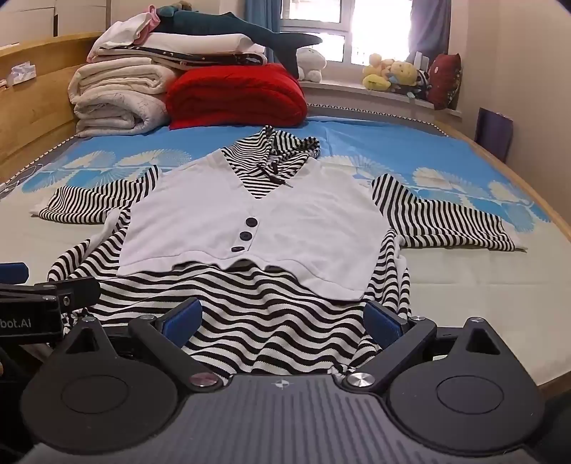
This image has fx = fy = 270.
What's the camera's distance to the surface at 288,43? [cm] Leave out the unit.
88.7

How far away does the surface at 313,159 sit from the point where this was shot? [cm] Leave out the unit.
65.5

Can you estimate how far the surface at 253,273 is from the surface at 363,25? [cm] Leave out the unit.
205.9

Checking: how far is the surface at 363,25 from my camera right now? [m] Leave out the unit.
1.434

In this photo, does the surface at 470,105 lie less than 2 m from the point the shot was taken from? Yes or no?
Yes.

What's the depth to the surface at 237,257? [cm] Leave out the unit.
40.5

